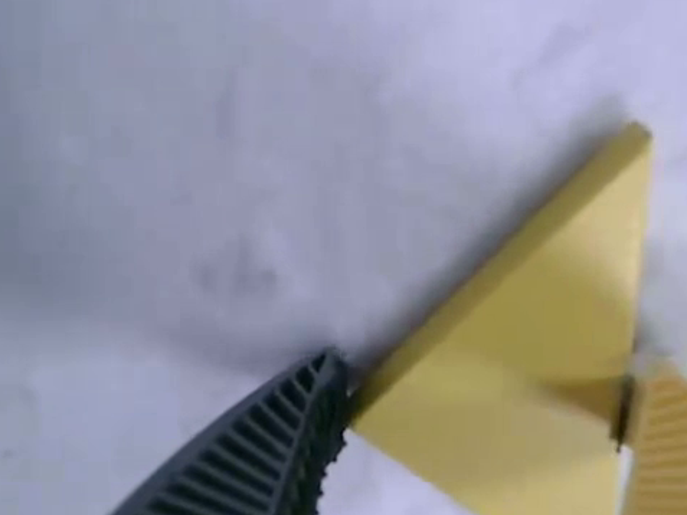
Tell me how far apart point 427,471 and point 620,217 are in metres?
0.058

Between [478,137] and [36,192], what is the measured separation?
0.231 feet

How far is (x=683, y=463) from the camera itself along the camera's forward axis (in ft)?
0.298

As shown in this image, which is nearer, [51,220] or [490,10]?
[490,10]

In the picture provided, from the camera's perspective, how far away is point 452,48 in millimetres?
91

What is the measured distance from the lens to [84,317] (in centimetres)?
11.8

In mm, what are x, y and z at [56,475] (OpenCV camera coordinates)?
(-56, 43, 133)

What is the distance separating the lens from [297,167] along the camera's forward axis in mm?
102

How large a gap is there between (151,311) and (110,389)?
1.9cm

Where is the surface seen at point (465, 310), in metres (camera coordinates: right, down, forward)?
(0.020, 0.009, 0.106)

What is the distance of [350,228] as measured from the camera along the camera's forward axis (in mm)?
106

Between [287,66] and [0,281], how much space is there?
6.3cm

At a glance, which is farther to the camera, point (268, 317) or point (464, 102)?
point (268, 317)

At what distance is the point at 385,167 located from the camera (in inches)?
3.96

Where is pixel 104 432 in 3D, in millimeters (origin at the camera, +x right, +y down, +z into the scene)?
(-46, 33, 128)

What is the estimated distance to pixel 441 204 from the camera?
0.338 feet

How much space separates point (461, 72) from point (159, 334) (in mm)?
69

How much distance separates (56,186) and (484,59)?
0.069 m

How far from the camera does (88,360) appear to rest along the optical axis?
4.78 inches

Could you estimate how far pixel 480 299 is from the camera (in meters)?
0.104
